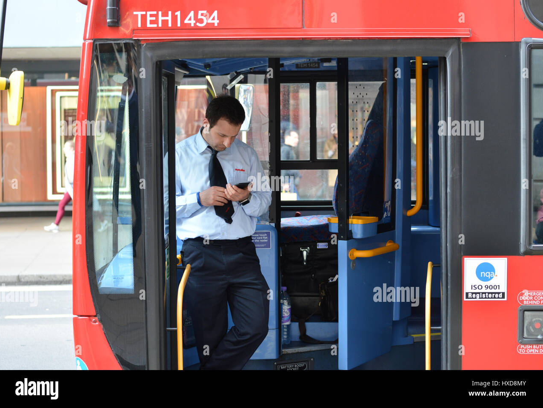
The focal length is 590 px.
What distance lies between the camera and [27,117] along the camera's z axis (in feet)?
46.4

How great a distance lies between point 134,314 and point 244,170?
4.27 feet

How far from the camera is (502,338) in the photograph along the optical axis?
7.24 ft

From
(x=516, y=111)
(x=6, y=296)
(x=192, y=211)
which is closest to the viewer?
(x=516, y=111)

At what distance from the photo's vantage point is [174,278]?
271 cm

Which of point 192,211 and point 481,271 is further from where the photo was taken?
point 192,211

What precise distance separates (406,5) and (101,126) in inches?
48.8

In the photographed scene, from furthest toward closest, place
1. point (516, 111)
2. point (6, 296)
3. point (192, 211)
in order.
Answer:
point (6, 296), point (192, 211), point (516, 111)

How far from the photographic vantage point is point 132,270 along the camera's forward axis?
2280 mm

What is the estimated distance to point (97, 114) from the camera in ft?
7.39

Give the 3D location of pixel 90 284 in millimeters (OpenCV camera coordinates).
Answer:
(-704, 312, 2274)

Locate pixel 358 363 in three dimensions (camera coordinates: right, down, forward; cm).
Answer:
(50, 92, 341)

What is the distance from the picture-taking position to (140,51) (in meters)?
2.21

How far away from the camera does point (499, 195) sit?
86.2 inches

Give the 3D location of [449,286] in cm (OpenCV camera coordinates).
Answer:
(67, 31, 222)

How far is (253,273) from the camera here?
328 centimetres

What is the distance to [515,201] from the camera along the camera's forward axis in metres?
2.19

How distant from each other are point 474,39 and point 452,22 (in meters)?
0.10

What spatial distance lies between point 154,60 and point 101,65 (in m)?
0.20

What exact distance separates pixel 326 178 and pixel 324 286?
3.48ft

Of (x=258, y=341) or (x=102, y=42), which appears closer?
(x=102, y=42)

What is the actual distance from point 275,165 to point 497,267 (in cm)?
191

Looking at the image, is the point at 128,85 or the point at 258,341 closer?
the point at 128,85
